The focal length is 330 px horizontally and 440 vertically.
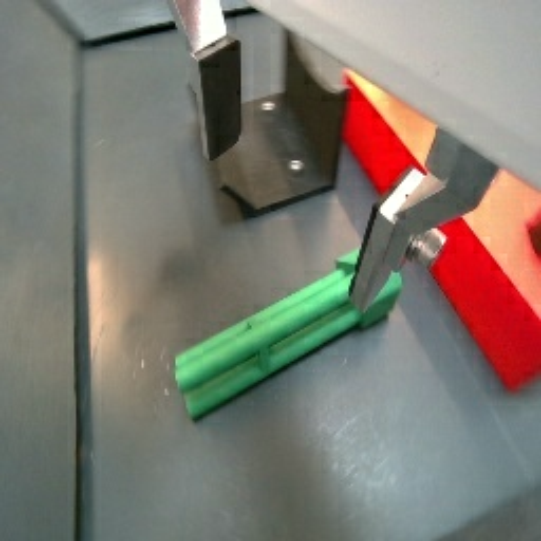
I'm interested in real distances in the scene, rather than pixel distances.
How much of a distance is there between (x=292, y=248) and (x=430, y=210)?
0.177 metres

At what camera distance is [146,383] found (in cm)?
22.1

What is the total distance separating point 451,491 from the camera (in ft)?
0.617

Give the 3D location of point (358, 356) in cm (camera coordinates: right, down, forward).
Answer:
(6.5, 4.3, 22.7)

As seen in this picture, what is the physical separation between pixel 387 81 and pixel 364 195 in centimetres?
24.0

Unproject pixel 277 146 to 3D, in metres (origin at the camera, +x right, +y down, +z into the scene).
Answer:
(0.013, -0.091, 0.320)

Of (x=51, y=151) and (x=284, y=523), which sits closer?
(x=284, y=523)

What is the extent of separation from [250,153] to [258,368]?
169 millimetres

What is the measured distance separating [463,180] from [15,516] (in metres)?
0.217

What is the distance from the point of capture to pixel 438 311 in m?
0.242

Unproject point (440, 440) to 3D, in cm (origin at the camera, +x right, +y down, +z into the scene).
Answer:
(10.8, 7.7, 20.1)

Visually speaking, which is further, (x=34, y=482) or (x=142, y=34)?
(x=142, y=34)

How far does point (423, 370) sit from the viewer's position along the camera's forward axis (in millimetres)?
221

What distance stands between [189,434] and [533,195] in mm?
259

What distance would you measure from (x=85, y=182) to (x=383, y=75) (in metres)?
0.314

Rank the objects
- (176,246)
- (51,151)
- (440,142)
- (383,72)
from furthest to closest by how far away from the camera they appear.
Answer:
(51,151) > (176,246) > (440,142) > (383,72)

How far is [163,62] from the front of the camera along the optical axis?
411 mm

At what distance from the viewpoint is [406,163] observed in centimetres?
25.5

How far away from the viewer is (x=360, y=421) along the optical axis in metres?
0.207

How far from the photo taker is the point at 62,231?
0.857ft

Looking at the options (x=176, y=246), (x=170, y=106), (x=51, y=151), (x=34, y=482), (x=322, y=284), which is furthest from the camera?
(x=170, y=106)

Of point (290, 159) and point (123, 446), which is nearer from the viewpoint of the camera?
point (123, 446)

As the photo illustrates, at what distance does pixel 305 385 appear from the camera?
218mm
